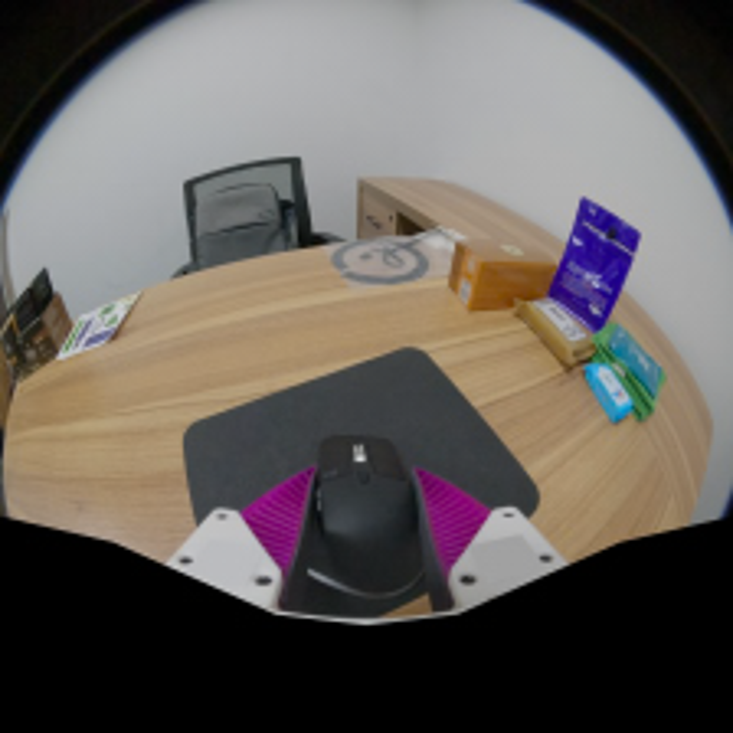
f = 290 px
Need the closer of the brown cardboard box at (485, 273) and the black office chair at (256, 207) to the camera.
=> the brown cardboard box
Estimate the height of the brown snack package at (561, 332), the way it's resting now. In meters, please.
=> 0.035 m
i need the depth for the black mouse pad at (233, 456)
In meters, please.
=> 0.207 m
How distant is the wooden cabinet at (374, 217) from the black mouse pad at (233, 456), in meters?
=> 1.060 m
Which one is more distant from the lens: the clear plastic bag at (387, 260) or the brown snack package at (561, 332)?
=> the clear plastic bag
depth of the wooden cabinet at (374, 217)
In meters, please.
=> 1.027 m
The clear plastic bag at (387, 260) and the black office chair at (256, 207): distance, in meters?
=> 0.541 m
